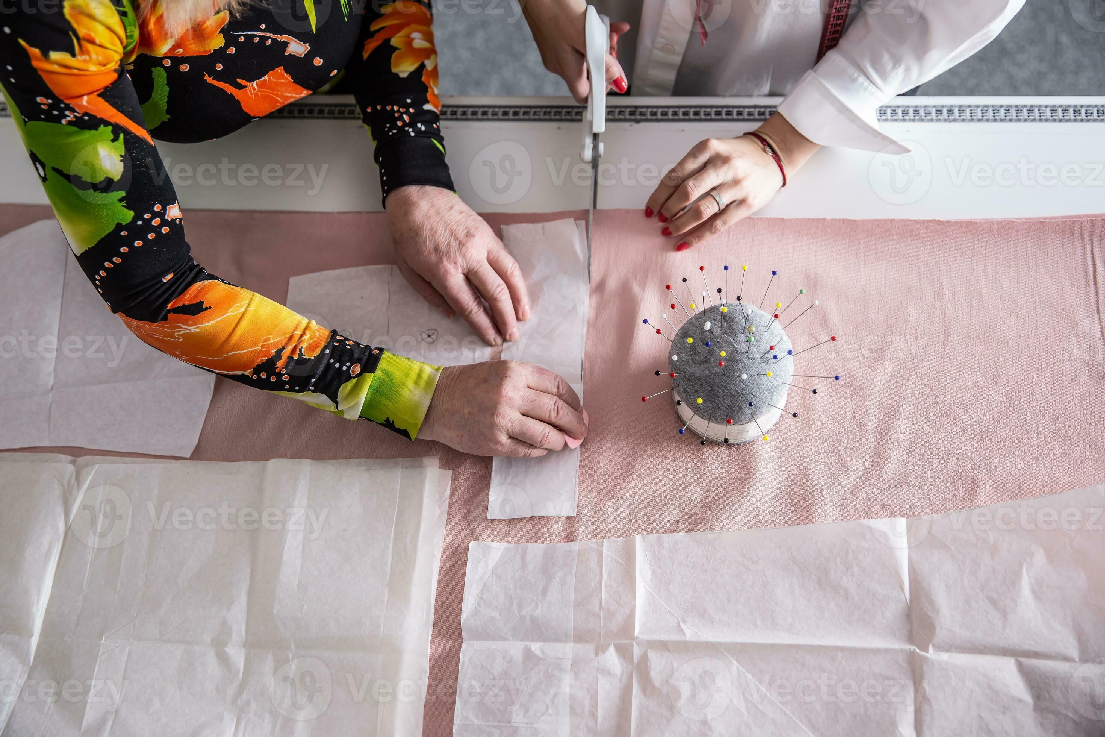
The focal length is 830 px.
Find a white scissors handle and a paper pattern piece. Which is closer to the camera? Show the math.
White scissors handle: pixel (597, 80), depth ~ 66.5 cm
Paper pattern piece: pixel (549, 350), depth ~ 81.3 cm
Compare the depths: 66.5 < 81.3
Answer: white scissors handle
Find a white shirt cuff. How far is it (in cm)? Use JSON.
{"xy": [837, 107], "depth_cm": 81.3}
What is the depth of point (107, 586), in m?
0.747
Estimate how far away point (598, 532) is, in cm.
73.9
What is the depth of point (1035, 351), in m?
0.771
